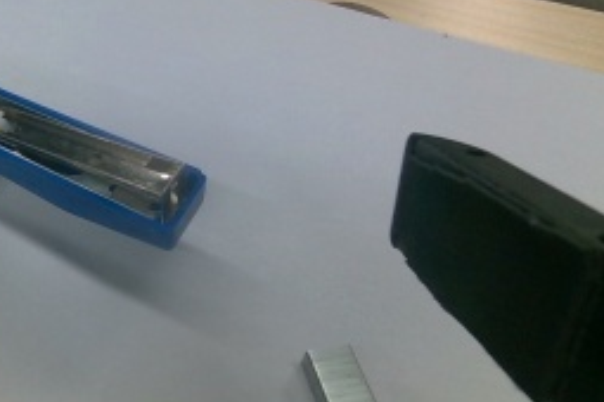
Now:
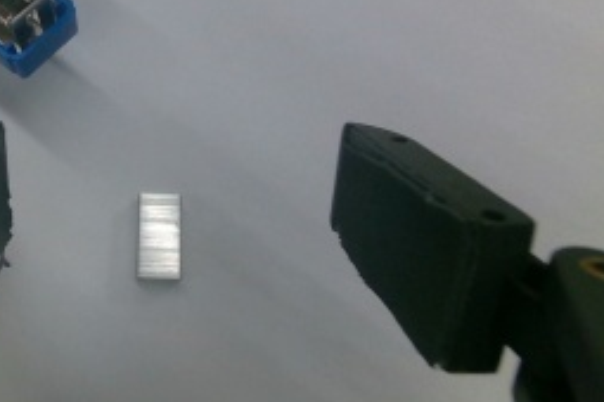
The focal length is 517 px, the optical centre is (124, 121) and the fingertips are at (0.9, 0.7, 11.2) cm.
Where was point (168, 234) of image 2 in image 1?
[355, 388]
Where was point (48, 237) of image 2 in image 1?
out of view
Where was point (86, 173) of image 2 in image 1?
[239, 345]
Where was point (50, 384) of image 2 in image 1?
out of view
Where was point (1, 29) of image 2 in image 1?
[145, 203]
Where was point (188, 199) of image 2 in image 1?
[357, 348]
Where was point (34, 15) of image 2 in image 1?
[175, 185]
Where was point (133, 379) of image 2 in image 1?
out of view
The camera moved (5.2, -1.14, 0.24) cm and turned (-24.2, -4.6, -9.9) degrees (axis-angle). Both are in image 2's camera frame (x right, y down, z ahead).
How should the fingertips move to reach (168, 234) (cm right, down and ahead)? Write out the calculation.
In image 1: (355, 388)
Lens distortion: small
With the camera's turn undone = (355, 388) rotated by (24.2, 4.6, 9.9) degrees = (346, 189)
Parallax in x = 346 - 168 = 178 px
Pixels from centre = 346 - 124 = 222 px
Depth = (focal length * move right - pixels from centre * move ahead) / parallax = (517 * 5.2 - 222 * 0.24) / 178 = (2688.4 - 53.28) / 178 = 2635.12 / 178 = 14.8 cm
Right of the camera = (x - centre x) * depth / focal length = (168 - 124) * 14.8 / 517 = 1.3 cm
Down from the camera = (y - centre y) * depth / focal length = (234 - 121) * 14.8 / 517 = 3.2 cm
Offset = (right, down, depth) - fingertips = (1.3, 3.2, 14.8) - (0.9, 0.7, 11.2) = (0.4, 2.5, 3.6) cm
Would closing now pinch that exact spot? no
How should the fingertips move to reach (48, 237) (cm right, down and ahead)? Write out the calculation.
In image 1: out of view, so can't triangulate
Depth by eye ~ 15.4 cm
Right of the camera = (x - centre x) * depth / focal length = (48 - 124) * 15.4 / 517 = -2.3 cm
Down from the camera = (y - centre y) * depth / focal length = (237 - 121) * 15.4 / 517 = 3.5 cm
Offset = (right, down, depth) - fingertips = (-2.3, 3.5, 15.4) - (0.9, 0.7, 11.2) = (-3.2, 2.8, 4.2) cm
Would closing now pinch that exact spot? no
